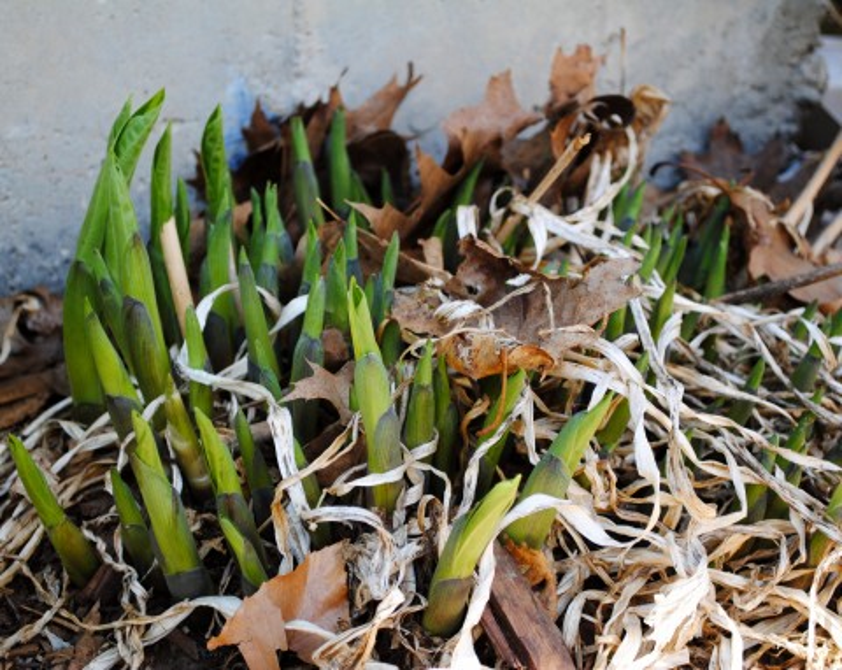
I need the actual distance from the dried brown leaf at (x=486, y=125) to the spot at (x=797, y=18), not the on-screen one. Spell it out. fourteen inches
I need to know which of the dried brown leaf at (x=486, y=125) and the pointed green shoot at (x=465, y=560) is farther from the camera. the dried brown leaf
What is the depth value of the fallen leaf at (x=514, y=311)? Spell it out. twenty-nine inches
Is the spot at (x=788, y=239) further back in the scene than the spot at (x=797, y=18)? no
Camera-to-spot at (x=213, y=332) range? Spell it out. thirty-one inches
